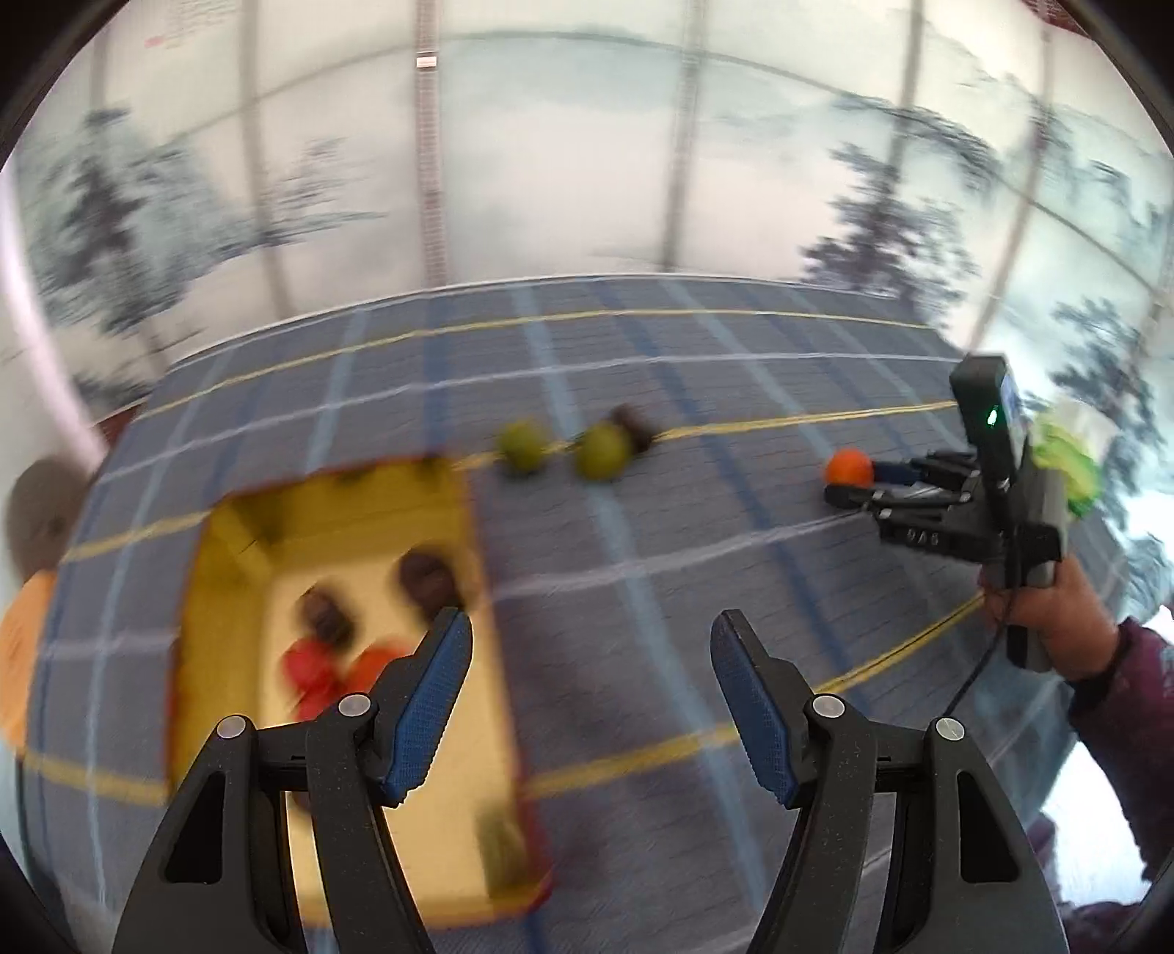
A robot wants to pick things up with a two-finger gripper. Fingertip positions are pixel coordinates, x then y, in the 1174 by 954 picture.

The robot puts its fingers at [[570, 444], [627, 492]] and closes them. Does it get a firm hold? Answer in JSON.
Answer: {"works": true}

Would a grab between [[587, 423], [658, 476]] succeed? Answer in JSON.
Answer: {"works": true}

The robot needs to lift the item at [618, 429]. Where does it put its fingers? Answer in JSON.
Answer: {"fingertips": [[577, 430], [657, 481]]}

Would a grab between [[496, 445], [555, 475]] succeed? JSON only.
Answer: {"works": true}

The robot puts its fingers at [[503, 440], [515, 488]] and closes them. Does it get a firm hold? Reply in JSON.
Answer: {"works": true}

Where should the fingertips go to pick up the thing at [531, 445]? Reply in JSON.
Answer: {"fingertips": [[485, 467], [559, 459]]}

